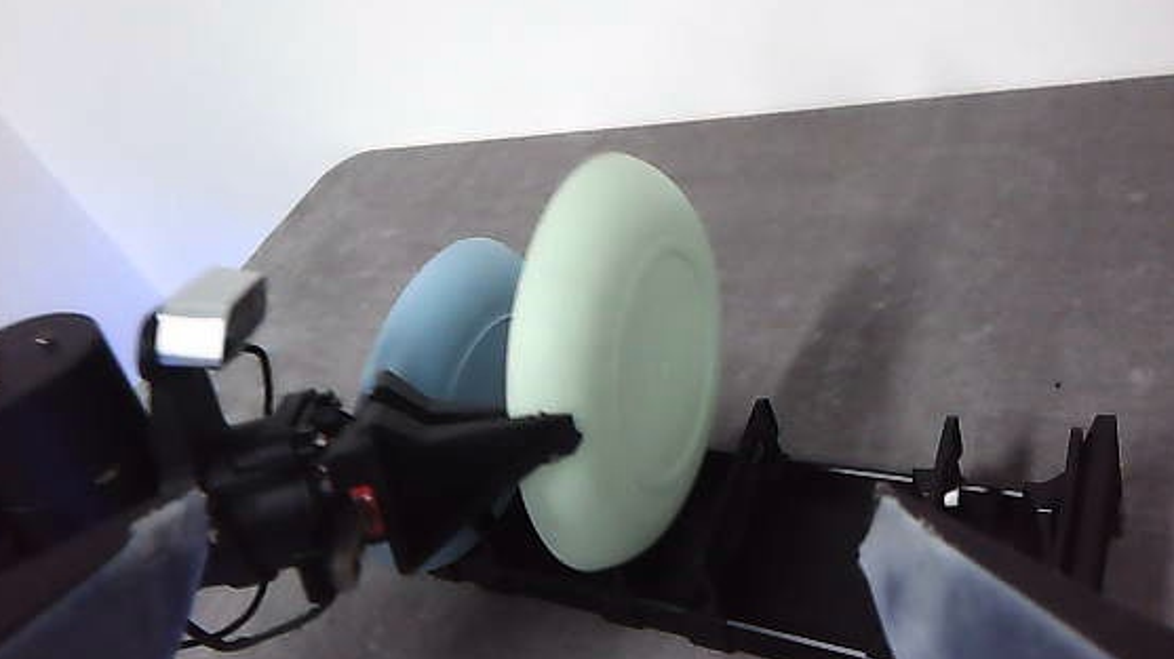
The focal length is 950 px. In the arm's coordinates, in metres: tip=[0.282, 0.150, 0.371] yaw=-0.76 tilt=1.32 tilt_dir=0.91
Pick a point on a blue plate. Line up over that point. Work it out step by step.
Blue plate: at (443, 333)
Going straight down, the gripper lands: below the picture
Error right in the picture ≈ -0.113 m
Error up in the picture ≈ 0.293 m
Picture right, in the arm's axes = (cos(yaw), sin(yaw)) = (cos(-0.76), sin(-0.76)) = (0.725, -0.689)
Picture up, in the arm's axes = (-sin(yaw), cos(yaw)) = (0.689, 0.725)
Move = error right × picture right + error up × picture up = -0.113 × (0.725, -0.689) + 0.293 × (0.689, 0.725) = (0.120, 0.290) m
Goal = tip + move = (0.282, 0.150) + (0.120, 0.290) = (0.402, 0.440) m
Distance to move = √(0.120² + 0.290²) = 0.314 m
Lined up before the move (within 0.02 m)? 0.314 ≥ 0.02, so no
